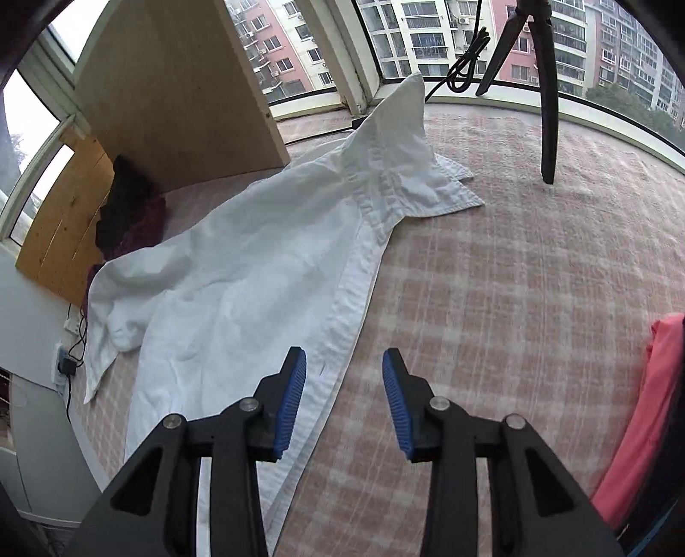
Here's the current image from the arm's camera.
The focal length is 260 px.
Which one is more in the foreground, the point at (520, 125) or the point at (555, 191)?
the point at (555, 191)
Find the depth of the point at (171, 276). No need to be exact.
about 10 inches
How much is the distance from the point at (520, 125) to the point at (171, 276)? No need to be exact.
about 18 inches
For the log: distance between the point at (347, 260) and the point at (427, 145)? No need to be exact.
about 5 inches
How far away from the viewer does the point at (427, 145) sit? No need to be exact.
about 9 inches
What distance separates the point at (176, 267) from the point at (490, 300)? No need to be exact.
about 12 inches
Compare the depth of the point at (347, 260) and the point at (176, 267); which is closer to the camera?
the point at (347, 260)
